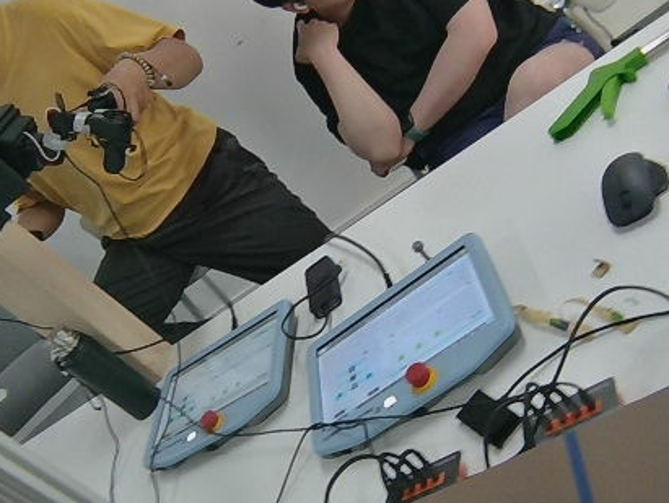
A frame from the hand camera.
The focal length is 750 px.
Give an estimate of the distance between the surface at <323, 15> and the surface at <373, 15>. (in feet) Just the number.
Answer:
0.3
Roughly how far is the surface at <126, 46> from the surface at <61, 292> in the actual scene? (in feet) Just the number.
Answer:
1.9
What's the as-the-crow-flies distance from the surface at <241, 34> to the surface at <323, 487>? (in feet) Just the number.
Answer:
5.8
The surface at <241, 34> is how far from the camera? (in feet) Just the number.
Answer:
7.8
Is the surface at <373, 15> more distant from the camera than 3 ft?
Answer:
yes
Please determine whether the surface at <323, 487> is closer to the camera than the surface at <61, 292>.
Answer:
yes
